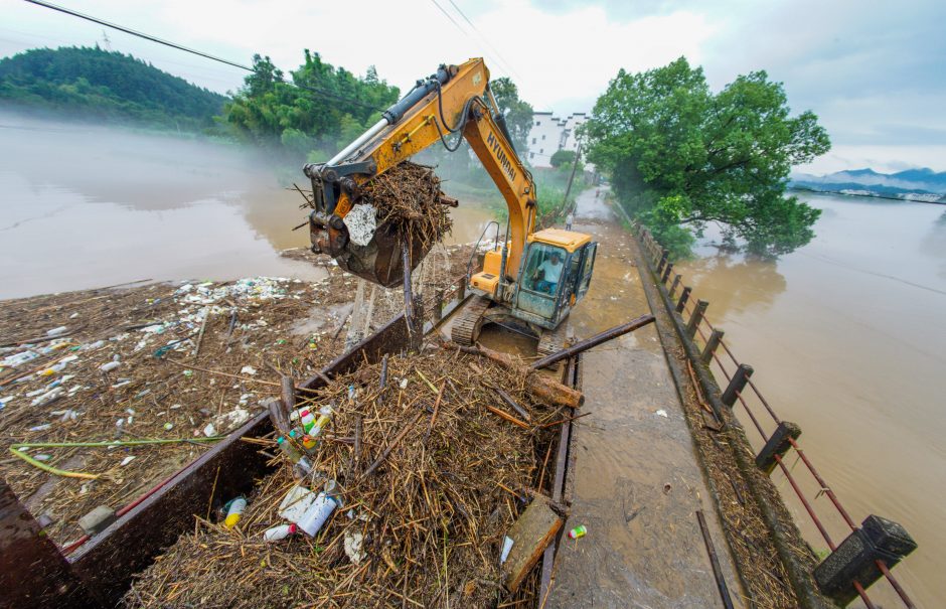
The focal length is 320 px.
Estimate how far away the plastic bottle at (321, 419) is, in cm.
231.0
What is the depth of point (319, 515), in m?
1.861
